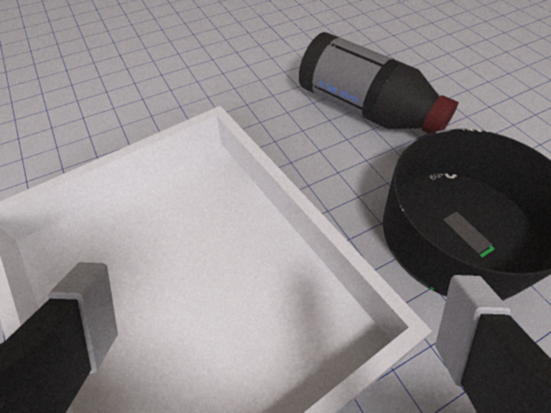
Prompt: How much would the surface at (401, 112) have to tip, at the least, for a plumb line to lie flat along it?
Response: 13°

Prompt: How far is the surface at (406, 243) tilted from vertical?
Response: 4°

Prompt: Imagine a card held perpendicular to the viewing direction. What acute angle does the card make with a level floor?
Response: 36°

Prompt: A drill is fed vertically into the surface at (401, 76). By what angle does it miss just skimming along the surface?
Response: 75°

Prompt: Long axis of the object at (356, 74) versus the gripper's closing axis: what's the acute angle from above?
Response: 38°

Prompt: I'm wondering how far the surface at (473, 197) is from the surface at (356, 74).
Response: 0.128 m

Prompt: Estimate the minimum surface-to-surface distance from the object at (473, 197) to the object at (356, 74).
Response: 0.021 m

